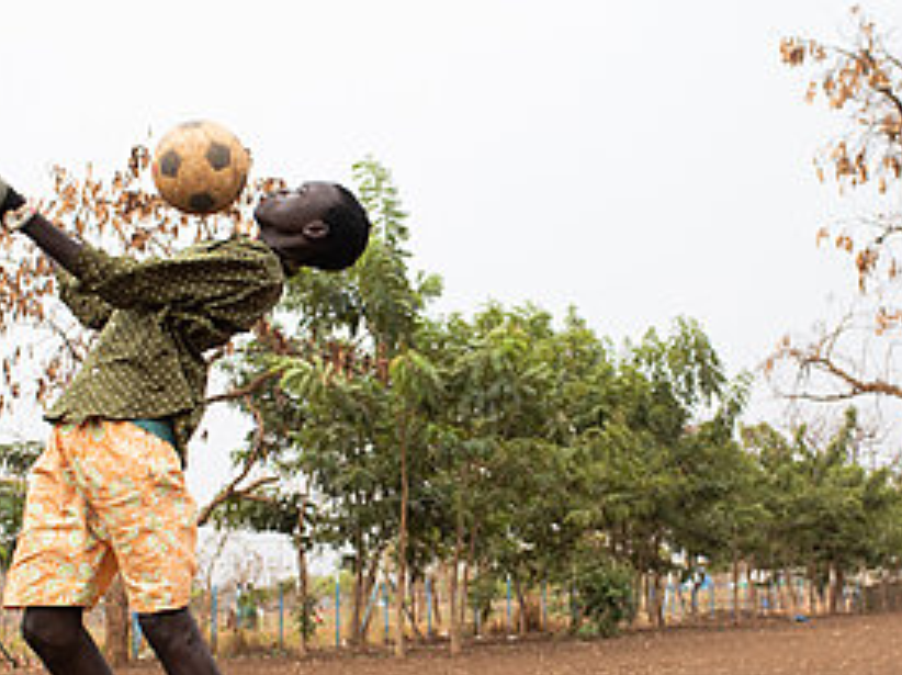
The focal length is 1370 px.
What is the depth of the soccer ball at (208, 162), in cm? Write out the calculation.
Opposite edges: (151, 167), (252, 167)
True size ≈ 27.2 cm
Size in the image = 252 - 151 = 101 px
Depth = focal length · true size / size in the image = 1370 · 27.2 / 101 = 369.0 cm
